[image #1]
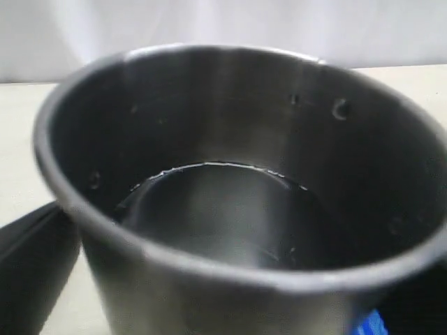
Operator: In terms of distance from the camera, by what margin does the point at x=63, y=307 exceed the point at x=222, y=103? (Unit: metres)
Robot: Roughly 0.060 metres
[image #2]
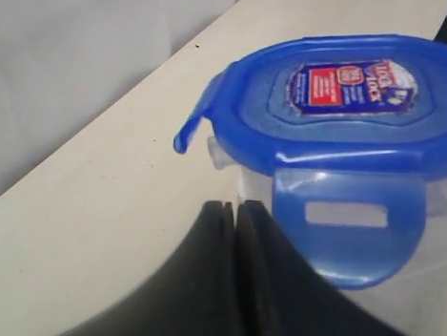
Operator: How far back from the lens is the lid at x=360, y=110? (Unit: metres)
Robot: Roughly 0.131 metres
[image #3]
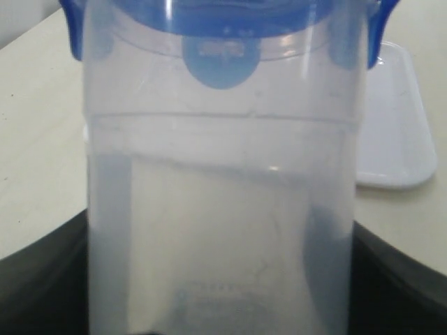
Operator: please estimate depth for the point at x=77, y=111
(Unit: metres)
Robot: Roughly 0.323 metres
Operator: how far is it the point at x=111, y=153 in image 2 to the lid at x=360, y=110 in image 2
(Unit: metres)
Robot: Roughly 0.368 metres
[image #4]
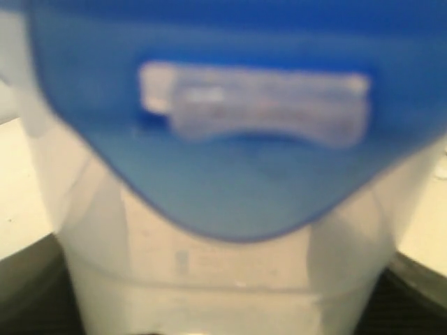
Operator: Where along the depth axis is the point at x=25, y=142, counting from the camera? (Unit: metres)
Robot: Roughly 0.439 metres
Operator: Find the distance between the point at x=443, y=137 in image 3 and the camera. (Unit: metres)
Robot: Roughly 0.249 metres
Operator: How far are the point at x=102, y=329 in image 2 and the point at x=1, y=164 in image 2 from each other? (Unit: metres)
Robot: Roughly 0.428 metres
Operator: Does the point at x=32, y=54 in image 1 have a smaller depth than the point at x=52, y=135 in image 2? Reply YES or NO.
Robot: YES
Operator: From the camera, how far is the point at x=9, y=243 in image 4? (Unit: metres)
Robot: Roughly 0.281 metres
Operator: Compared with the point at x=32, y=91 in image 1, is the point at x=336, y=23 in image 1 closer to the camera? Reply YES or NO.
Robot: NO
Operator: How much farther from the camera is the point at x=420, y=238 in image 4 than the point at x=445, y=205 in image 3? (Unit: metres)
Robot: 0.109 metres
